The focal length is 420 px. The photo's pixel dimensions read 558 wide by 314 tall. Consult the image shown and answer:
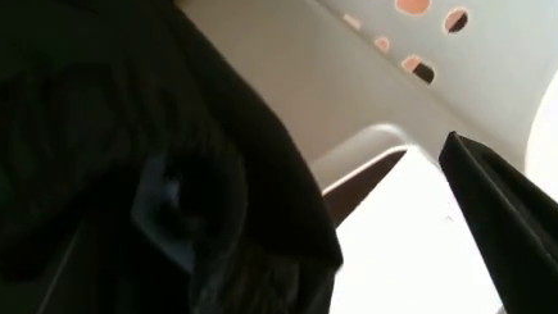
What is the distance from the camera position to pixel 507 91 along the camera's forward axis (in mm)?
245

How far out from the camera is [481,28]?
0.834 ft

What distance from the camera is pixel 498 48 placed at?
0.250 metres

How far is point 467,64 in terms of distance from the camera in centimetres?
25.5
